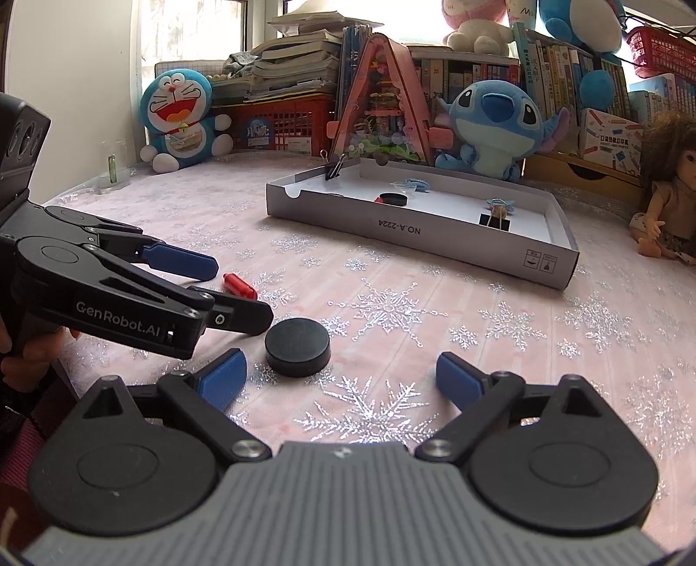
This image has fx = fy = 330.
What does the black disc measure across?
1.2 inches

Which of the black disc and the blue cat plush is at the greater distance from the camera?
The blue cat plush

